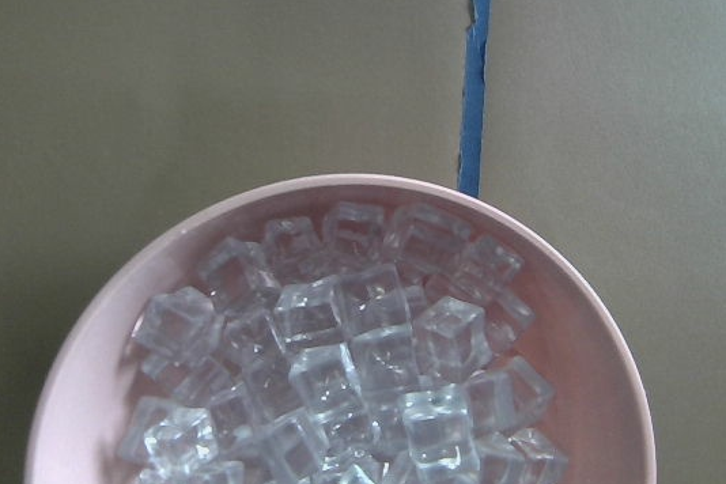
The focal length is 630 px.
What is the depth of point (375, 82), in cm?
29.9
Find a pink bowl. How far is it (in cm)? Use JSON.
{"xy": [598, 420], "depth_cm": 23.2}
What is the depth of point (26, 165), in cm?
29.0
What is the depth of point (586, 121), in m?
0.306
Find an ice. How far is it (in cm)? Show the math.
Location: (450, 329)
Endpoints: (444, 298), (460, 381)
Size in pixels = sqrt((460 - 444)^2 + (381 - 298)^2) = 85 px
True size: about 3.3 cm
Depth = focal length * true size / size in pixels = 630 * 3.3 / 85 = 24.5 cm
